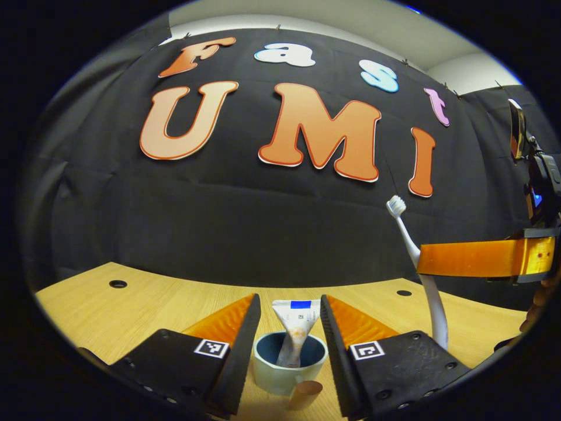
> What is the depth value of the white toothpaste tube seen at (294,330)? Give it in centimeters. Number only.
14.0
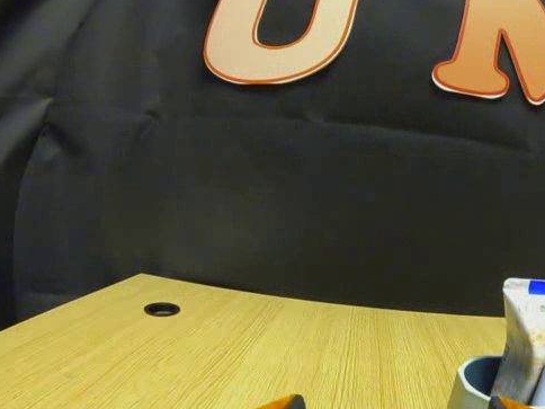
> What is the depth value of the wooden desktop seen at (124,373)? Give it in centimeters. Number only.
35.9
